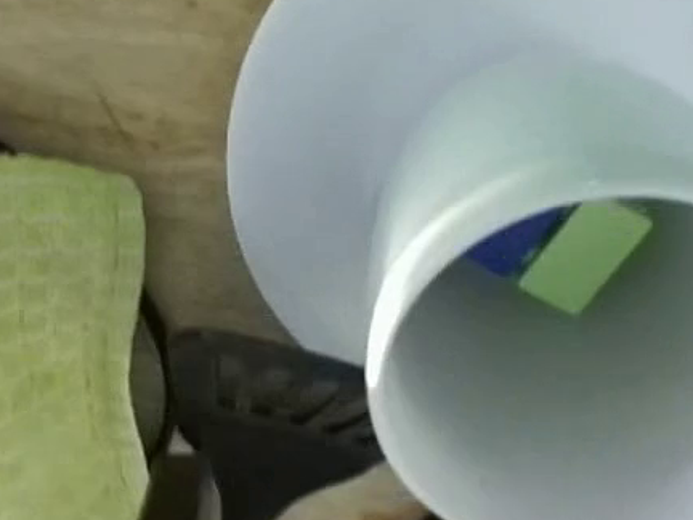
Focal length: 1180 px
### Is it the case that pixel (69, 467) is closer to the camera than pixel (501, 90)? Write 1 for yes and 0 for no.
0

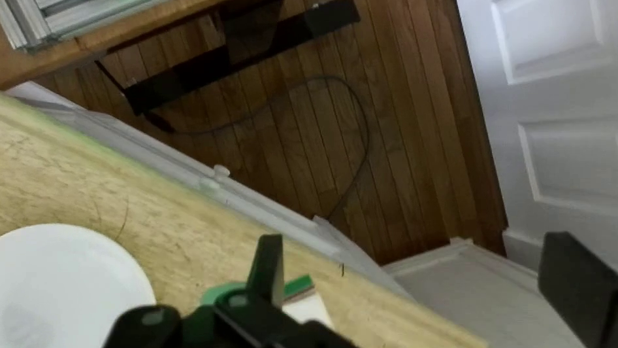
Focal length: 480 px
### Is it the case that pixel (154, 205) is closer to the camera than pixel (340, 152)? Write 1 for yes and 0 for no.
1

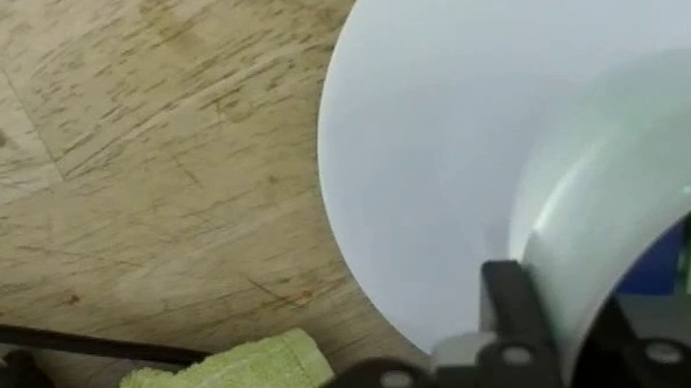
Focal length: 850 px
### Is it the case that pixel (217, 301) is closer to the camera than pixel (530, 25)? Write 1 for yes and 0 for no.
0

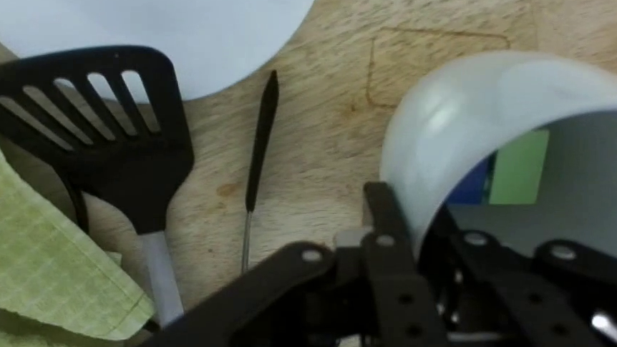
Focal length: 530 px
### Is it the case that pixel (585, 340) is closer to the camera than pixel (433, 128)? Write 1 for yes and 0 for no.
1

